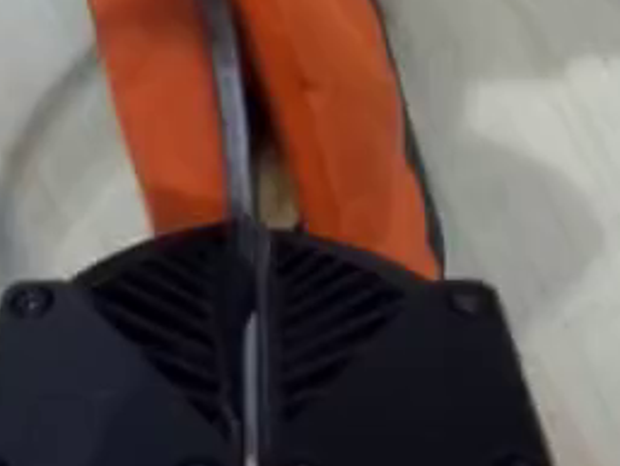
How much distance separates the camera from the spot at pixel (351,30)? In millimetres, please.
234 millimeters

How much distance separates the camera from the spot at pixel (100,68)? In millimetres, please.
307 millimeters

How much distance separates the camera from the spot at pixel (13,440)? In millimetres, please.
129 millimeters

How much distance separates the camera from the spot at pixel (517,416)? In millimetres, please.
138 millimeters

How much distance separates the camera from the spot at pixel (461,363)? In millimetres, please.
147 millimeters

How much distance separates the camera from the spot at pixel (278,360)? In millimetres, please.
153 millimeters

Is the spot at pixel (90,399) more than 80 millimeters from where the picture was taken?
yes

Estimate, in the real 3D scene, the distance from the spot at pixel (461,363) to the spot at pixel (100,68). In millimetres, please.
204 millimeters

